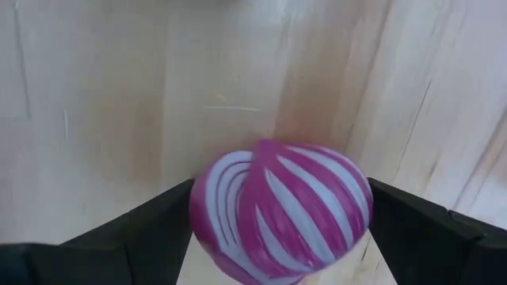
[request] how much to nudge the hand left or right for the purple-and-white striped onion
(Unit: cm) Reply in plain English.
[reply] 0.3 centimetres to the left.
